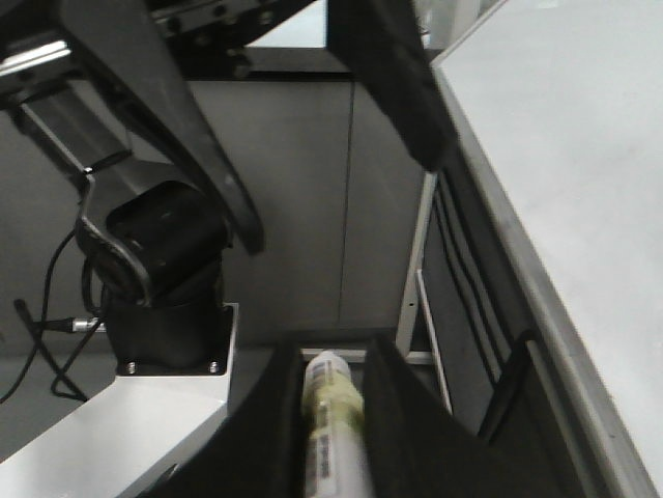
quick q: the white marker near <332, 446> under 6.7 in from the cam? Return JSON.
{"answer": true}
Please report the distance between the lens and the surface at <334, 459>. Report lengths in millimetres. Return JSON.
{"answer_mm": 77}
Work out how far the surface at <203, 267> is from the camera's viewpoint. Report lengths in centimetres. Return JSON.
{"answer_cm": 39.4}
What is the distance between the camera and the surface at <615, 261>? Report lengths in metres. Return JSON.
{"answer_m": 0.369}
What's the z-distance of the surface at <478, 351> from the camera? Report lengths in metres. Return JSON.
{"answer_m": 0.648}
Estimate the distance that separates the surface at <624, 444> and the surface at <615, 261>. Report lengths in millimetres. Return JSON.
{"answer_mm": 131}
